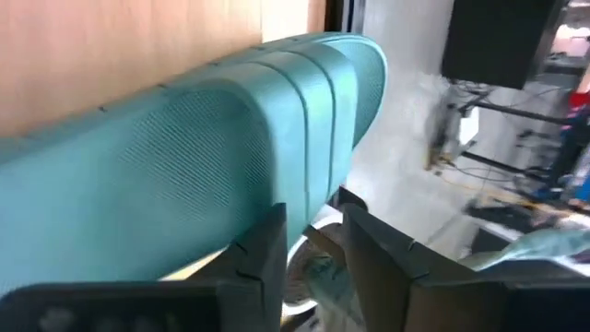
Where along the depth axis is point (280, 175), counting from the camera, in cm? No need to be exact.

12 centimeters

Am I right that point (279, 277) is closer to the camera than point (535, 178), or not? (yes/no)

yes

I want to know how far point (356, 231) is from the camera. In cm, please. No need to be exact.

9 centimeters

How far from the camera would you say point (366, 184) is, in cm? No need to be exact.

226 centimeters

